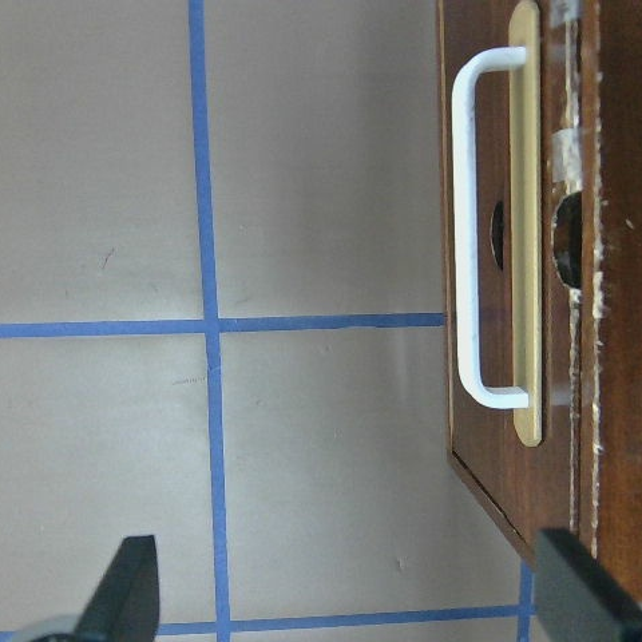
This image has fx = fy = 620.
Question: Quick one: gripper-relative move to the white handle at (502,59), all three components?
Answer: Right: 3.1 inches; up: 6.3 inches; forward: 5.3 inches

